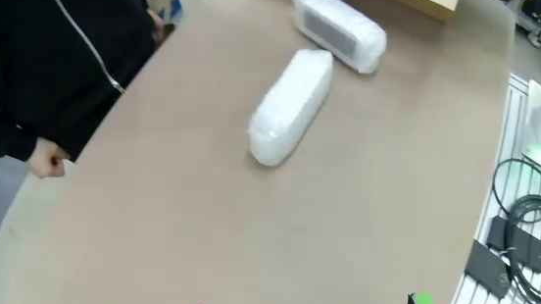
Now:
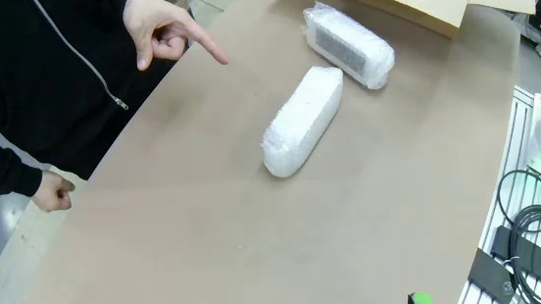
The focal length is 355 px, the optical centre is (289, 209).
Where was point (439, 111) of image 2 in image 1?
[433, 96]
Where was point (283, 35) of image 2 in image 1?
[271, 19]
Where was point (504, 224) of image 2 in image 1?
[499, 214]
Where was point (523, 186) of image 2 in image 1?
[519, 175]
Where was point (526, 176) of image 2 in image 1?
[522, 164]
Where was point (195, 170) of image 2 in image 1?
[178, 159]
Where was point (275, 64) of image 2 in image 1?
[262, 48]
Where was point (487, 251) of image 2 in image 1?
[483, 242]
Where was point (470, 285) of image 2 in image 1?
[466, 277]
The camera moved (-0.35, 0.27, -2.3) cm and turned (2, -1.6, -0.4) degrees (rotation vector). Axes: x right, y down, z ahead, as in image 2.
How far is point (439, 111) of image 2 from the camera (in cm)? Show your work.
Same point in image 1: (433, 96)
Lens distortion: too large to triangulate
Depth ≈ 54.7 cm
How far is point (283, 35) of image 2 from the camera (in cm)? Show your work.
Same point in image 1: (271, 19)
Lens distortion: too large to triangulate
Depth ≈ 61.2 cm
